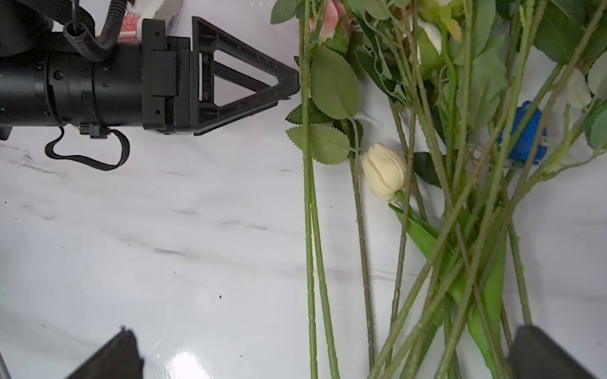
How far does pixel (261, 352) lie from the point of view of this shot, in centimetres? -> It's about 30.9 cm away.
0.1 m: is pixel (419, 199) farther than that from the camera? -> yes
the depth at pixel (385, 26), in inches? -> I'd say 12.0 in.
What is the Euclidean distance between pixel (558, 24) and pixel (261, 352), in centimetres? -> About 32.5 cm, straight-line.
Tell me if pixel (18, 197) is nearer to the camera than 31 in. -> yes
